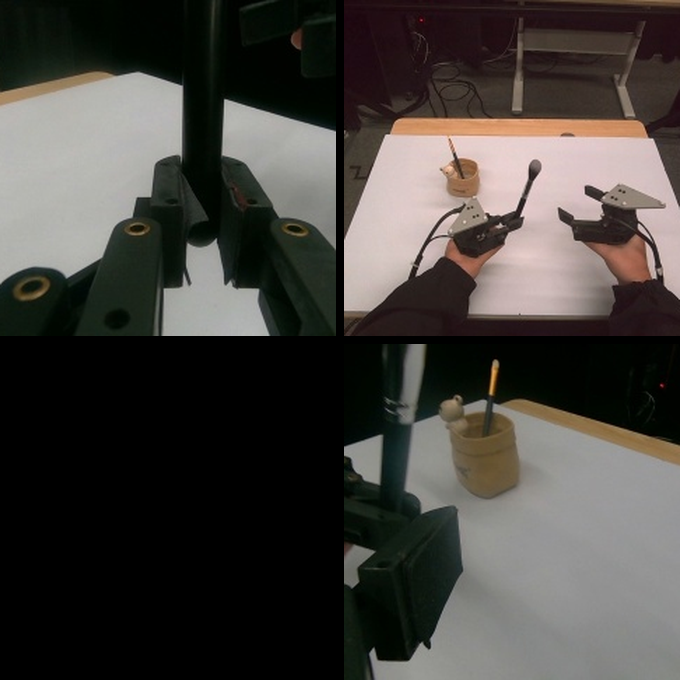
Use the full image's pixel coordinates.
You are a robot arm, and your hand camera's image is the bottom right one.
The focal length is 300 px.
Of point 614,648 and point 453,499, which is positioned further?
point 453,499

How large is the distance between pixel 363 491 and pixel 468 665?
0.129 metres

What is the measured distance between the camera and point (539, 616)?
230 millimetres

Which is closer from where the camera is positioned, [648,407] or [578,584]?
[578,584]

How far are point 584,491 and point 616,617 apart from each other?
0.549 ft

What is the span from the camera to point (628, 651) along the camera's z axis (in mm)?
199

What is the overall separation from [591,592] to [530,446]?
272 millimetres

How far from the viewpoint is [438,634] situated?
0.752 feet

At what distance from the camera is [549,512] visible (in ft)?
1.076

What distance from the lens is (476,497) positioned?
1.195 ft

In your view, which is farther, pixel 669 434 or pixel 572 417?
pixel 669 434

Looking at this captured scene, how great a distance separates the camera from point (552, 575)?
25.9 centimetres

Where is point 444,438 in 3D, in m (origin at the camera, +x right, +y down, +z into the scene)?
(-0.107, -0.118, 0.503)

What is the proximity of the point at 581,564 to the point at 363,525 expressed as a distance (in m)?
0.176

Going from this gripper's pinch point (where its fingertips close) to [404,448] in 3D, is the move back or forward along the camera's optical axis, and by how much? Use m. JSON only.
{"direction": "forward", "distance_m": 0.033}

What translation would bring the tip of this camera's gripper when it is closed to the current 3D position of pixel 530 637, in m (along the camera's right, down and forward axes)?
(-0.009, 0.082, 0.107)

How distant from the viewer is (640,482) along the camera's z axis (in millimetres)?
357

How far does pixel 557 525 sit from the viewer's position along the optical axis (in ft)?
1.017

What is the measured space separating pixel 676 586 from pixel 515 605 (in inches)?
5.20

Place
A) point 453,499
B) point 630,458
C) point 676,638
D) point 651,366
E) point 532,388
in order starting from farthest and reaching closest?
point 651,366 > point 532,388 > point 630,458 > point 453,499 > point 676,638

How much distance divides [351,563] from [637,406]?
185.4 centimetres

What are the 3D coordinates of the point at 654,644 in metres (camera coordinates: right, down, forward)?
(0.099, 0.093, 0.200)

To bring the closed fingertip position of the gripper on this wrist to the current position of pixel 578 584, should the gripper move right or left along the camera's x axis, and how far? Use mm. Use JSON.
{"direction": "right", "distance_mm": 33}

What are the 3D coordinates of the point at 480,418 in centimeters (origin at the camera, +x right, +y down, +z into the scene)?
(-3.6, -10.9, 36.4)

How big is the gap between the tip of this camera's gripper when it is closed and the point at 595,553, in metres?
0.175

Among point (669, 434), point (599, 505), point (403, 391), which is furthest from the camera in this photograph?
point (669, 434)

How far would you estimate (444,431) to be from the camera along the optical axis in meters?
0.527
